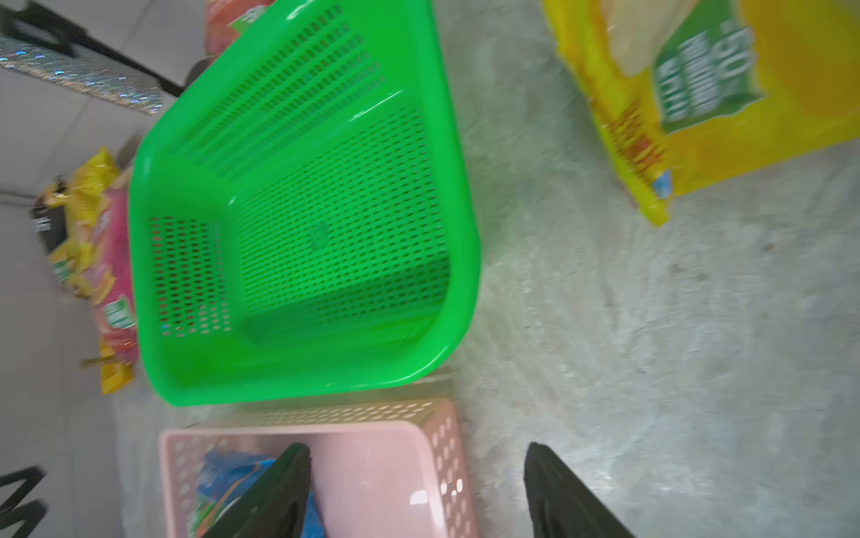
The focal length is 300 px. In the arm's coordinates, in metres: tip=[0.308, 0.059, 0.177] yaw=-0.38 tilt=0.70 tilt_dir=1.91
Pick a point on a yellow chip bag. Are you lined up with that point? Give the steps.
Yellow chip bag: pixel (721, 86)
Going straight down, the gripper lands at: (521, 362)
Offset right in the picture ≈ 0.102 m
Offset up in the picture ≈ 0.138 m
Picture right, in the arm's axes = (cos(yaw), sin(yaw)) = (cos(-0.38), sin(-0.38)) = (0.929, -0.371)
Picture up, in the arm's axes = (-sin(yaw), cos(yaw)) = (0.371, 0.929)
Move = offset right × picture right + offset up × picture up = 0.102 × (0.929, -0.371) + 0.138 × (0.371, 0.929) = (0.146, 0.090) m
New position = tip + move = (0.308, 0.059) + (0.146, 0.090) = (0.454, 0.149) m
Distance to move = √(0.146² + 0.090²) = 0.172 m
Lined up (within 0.02 m)? 0.172 ≥ 0.02, so no
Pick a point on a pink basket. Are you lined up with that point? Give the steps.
Pink basket: pixel (389, 480)
Going straight down, the gripper lands at: (521, 362)
Offset right in the picture ≈ -0.124 m
Offset up in the picture ≈ -0.117 m
Picture right, in the arm's axes = (cos(yaw), sin(yaw)) = (cos(-0.38), sin(-0.38)) = (0.929, -0.371)
Picture up, in the arm's axes = (-sin(yaw), cos(yaw)) = (0.371, 0.929)
Move = offset right × picture right + offset up × picture up = -0.124 × (0.929, -0.371) + (-0.117) × (0.371, 0.929) = (-0.159, -0.063) m
New position = tip + move = (0.308, 0.059) + (-0.159, -0.063) = (0.149, -0.004) m
Distance to move = √((-0.159)² + (-0.063)²) = 0.171 m
Lined up (within 0.02 m)? 0.171 ≥ 0.02, so no
